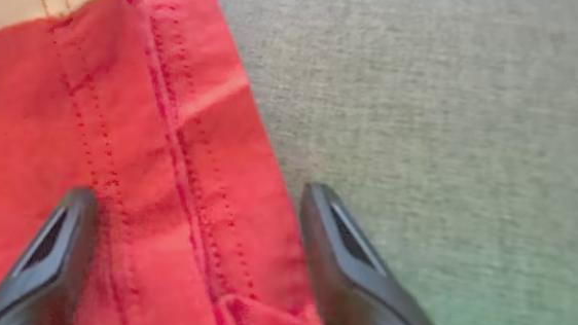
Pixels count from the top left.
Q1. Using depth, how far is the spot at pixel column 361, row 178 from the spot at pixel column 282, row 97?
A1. 2.5 cm

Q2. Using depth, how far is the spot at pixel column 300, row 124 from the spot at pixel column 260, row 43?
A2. 2.5 cm

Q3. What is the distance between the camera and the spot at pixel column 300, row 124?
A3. 10.7 cm

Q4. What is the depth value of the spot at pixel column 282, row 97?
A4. 11.1 cm

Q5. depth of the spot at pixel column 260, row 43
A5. 11.9 cm

